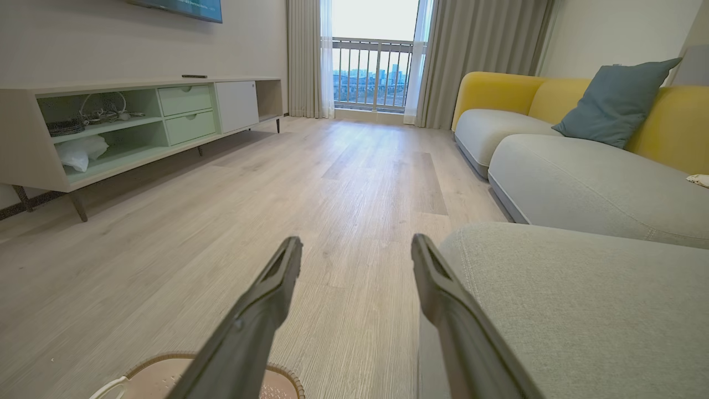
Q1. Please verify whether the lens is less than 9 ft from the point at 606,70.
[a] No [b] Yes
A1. [b] Yes

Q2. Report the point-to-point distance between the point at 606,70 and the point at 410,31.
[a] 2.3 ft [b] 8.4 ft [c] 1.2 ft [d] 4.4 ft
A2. [b] 8.4 ft

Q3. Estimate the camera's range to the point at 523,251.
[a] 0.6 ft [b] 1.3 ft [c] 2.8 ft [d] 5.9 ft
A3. [b] 1.3 ft

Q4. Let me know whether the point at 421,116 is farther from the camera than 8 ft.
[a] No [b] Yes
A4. [b] Yes

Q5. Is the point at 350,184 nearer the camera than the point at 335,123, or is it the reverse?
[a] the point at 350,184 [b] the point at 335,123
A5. [a] the point at 350,184

